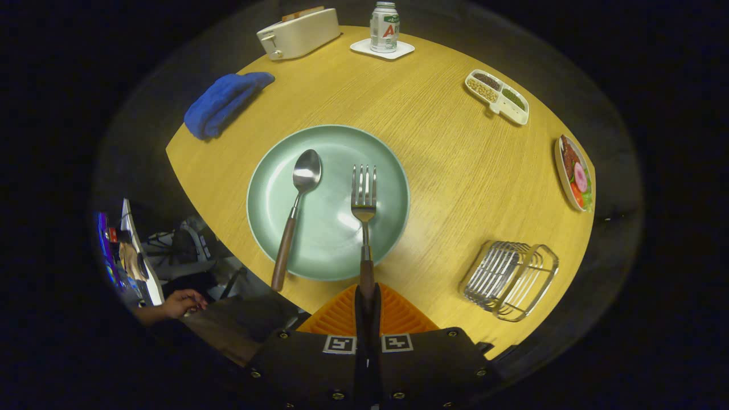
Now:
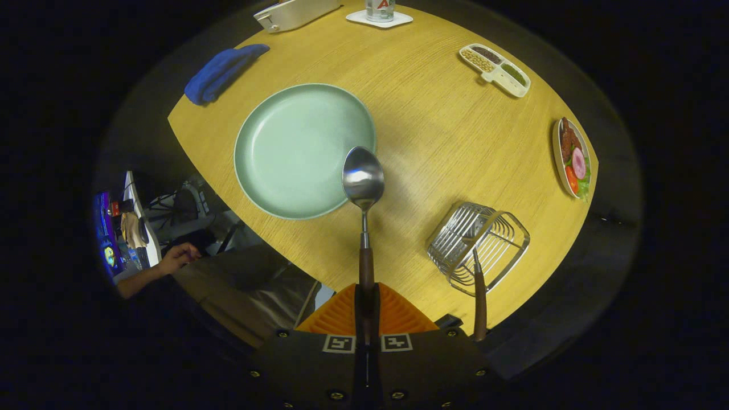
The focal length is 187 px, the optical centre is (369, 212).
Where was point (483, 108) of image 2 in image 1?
[496, 143]
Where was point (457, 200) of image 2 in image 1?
[485, 240]
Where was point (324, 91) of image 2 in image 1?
[343, 134]
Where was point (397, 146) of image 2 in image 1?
[426, 195]
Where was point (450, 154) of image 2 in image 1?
[475, 196]
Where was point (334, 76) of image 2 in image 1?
[350, 116]
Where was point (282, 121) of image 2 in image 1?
[300, 167]
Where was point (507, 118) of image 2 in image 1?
[517, 150]
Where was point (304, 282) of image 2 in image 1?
hidden
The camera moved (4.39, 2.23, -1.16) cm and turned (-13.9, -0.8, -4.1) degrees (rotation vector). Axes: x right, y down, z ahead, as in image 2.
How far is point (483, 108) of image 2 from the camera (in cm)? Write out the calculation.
Match in image 1: (496, 143)
Lens distortion: too large to triangulate
Estimated depth ≈ 21.5 cm
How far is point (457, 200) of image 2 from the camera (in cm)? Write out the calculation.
Match in image 1: (485, 240)
Lens distortion: too large to triangulate
Estimated depth ≈ 24.7 cm
